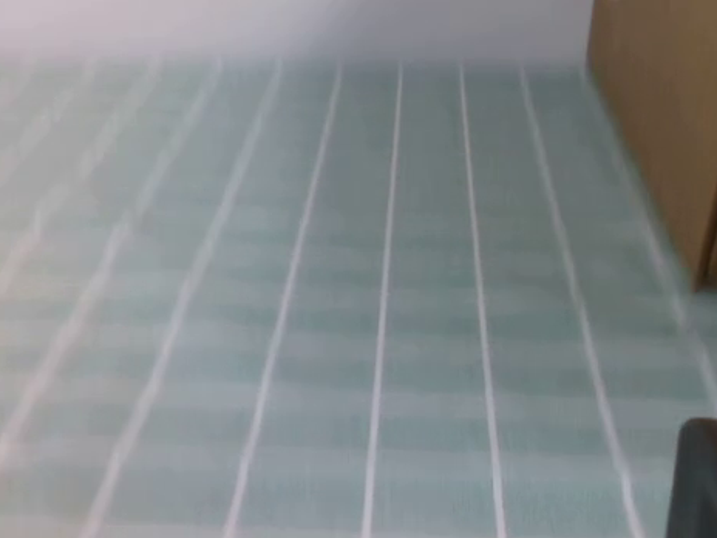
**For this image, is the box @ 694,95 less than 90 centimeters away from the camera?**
yes

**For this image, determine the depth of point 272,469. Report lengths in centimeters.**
around 35.1 centimeters

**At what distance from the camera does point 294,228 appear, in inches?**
around 20.2 inches

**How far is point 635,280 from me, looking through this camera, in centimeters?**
around 46.4 centimeters

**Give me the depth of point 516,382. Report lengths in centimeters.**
around 39.6 centimeters

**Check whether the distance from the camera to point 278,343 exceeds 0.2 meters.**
yes

